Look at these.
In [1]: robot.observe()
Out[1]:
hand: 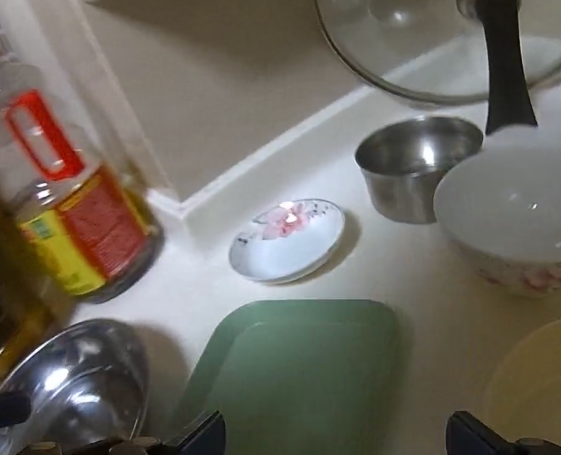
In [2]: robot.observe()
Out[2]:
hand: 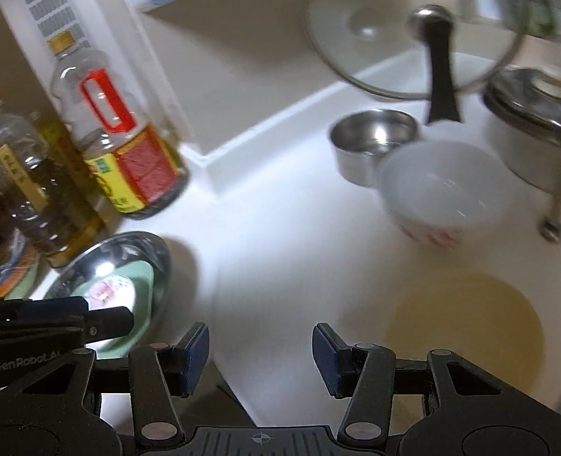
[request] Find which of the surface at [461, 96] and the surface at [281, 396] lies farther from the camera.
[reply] surface at [461, 96]
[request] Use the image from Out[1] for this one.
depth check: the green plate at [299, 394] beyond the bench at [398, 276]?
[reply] No
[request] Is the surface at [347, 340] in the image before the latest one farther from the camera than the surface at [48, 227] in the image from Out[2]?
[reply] No
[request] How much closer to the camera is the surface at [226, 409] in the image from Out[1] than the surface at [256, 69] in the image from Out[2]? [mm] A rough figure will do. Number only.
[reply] 153
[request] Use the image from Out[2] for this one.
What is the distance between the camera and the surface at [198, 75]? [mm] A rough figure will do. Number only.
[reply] 403
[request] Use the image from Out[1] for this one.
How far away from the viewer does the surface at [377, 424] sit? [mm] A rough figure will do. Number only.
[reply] 246
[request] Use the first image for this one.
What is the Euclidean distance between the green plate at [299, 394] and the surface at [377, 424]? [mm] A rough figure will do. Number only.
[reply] 58
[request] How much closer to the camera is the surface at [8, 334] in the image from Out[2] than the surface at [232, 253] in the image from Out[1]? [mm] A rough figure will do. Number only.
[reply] 327
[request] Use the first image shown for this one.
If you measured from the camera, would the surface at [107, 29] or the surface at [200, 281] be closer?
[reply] surface at [107, 29]
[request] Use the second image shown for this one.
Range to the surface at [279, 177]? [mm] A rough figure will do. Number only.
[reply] 463
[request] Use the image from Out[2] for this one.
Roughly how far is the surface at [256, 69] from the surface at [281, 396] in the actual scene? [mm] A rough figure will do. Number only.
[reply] 405
